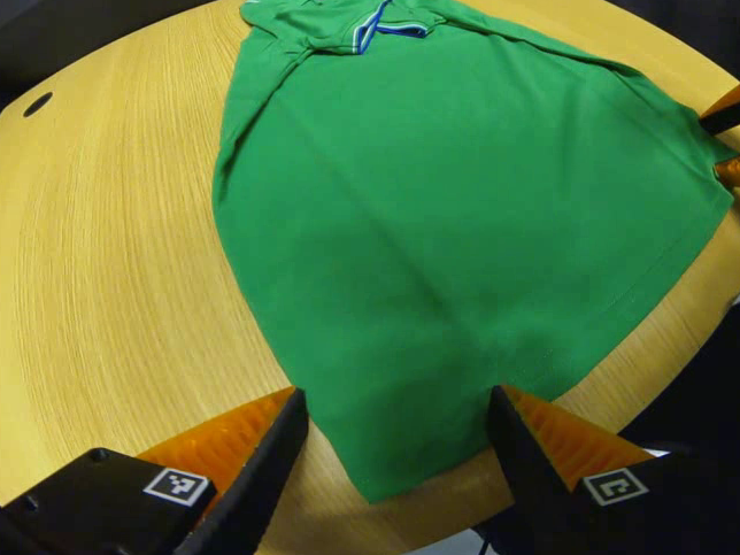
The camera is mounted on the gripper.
Q: camera to the spot at (299, 347) distance pls
A: 16.8 cm
Q: How far off is the spot at (337, 317) from the spot at (701, 131)?
A: 36.5 cm
Q: Is the spot at (701, 131) nearer the camera than the spot at (337, 317) is? Write 1 for yes and 0 for no.
A: 0
